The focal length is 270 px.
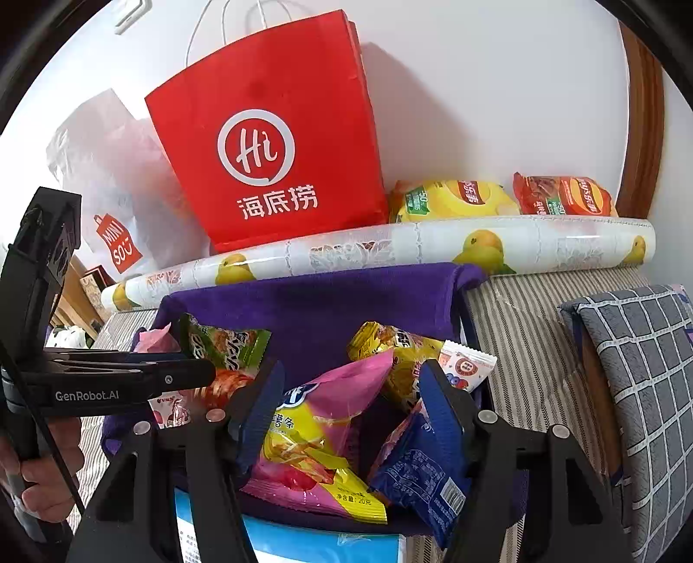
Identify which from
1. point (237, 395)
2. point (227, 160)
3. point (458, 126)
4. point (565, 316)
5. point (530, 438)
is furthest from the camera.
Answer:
point (458, 126)

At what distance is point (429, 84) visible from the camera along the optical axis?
249mm

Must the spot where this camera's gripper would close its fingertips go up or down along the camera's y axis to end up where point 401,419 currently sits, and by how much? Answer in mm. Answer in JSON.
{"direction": "down", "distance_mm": 51}

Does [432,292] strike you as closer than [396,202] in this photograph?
Yes

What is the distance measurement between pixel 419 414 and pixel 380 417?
5.1 centimetres

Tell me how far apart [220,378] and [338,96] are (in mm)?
253

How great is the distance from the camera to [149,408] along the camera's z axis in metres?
0.198

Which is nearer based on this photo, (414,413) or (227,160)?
(414,413)

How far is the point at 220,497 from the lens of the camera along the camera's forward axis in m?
0.043

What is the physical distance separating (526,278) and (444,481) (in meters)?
0.237

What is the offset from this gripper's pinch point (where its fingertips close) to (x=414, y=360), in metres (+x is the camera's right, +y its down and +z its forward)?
(0.038, 0.004, 0.031)

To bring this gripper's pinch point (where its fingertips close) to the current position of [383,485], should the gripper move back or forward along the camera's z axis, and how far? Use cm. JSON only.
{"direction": "back", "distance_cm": 2.8}

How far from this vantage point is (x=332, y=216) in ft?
0.897

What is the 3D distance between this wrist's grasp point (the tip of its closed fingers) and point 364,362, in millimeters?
16

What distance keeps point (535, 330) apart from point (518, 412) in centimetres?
8.4

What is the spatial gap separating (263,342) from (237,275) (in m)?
0.077

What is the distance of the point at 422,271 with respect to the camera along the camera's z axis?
0.757 ft

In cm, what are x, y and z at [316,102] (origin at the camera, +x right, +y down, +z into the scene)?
(-3.1, -16.7, 18.8)

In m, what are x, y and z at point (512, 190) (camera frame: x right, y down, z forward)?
(0.241, -0.158, 0.328)

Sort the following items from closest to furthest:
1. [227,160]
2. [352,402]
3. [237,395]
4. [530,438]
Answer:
[530,438], [237,395], [352,402], [227,160]

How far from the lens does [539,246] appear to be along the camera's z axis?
0.213 metres

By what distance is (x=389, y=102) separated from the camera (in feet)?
0.900

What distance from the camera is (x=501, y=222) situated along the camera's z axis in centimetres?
22.0

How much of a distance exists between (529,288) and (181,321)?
33.7cm

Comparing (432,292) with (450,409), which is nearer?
(450,409)

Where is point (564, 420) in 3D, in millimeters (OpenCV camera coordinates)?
(163, 97, 140)

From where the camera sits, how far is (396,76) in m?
0.246
